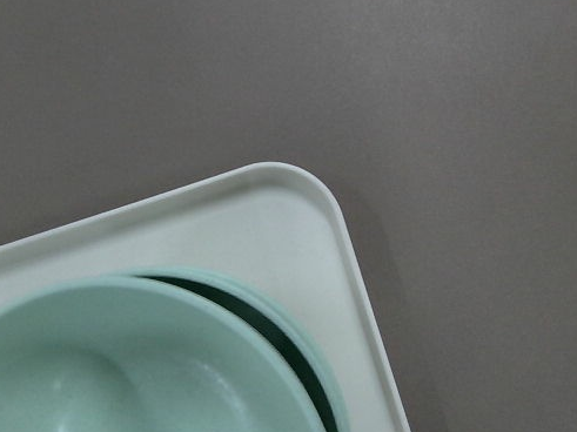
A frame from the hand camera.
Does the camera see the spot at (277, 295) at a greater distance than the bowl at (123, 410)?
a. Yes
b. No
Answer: a
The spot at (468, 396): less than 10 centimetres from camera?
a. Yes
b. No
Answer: b
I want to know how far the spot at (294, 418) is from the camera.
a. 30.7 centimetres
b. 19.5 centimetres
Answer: b
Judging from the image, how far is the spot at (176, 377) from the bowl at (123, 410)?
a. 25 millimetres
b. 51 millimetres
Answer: a
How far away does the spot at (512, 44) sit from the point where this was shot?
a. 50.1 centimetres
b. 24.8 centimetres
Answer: b
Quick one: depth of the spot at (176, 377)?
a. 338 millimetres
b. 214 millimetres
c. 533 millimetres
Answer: b
